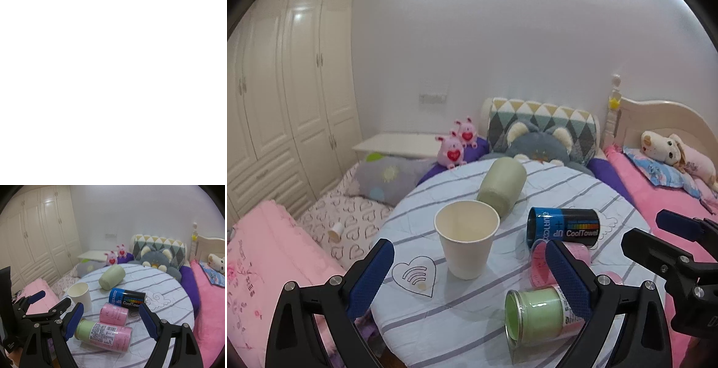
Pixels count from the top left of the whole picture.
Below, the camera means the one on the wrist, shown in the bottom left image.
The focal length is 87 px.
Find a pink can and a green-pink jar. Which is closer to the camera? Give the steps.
Pink can: pixel (113, 313), depth ~ 20.6 cm
Green-pink jar: pixel (103, 334), depth ~ 15.7 cm
Compare the depths: 15.7 < 20.6
Closer: green-pink jar
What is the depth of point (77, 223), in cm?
158.3
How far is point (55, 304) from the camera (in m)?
0.64
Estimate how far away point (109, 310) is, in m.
0.21
